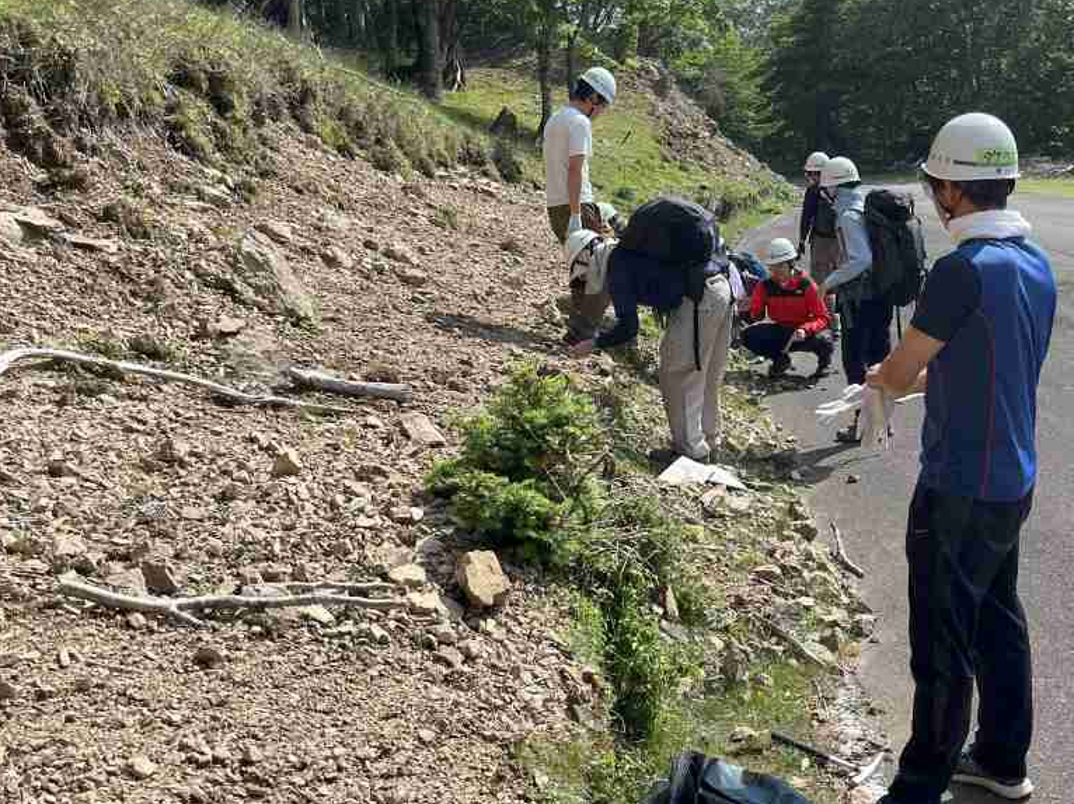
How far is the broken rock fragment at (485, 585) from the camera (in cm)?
432.4
